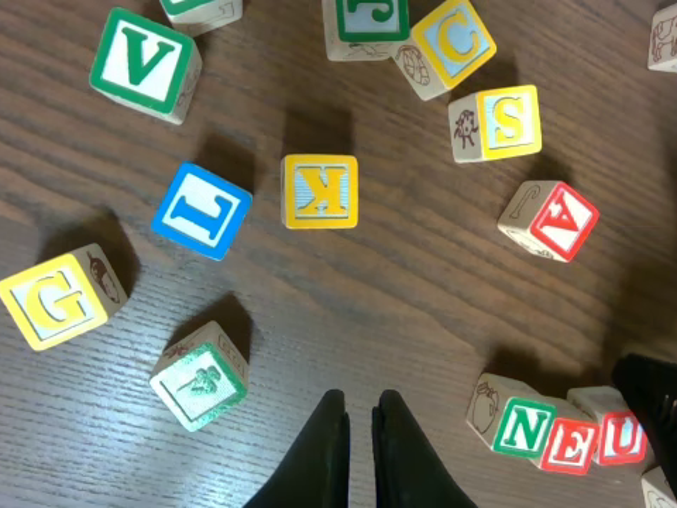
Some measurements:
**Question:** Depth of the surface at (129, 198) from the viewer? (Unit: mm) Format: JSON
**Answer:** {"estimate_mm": 204}

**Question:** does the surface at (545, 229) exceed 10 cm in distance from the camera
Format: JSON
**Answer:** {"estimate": true}

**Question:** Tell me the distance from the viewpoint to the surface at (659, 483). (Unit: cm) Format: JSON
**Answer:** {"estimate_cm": 27.5}

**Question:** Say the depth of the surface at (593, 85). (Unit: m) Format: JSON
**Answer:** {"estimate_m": 0.236}

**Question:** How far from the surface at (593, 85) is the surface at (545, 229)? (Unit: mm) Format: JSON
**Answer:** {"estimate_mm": 91}

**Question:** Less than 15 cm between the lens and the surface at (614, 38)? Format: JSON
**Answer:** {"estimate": false}

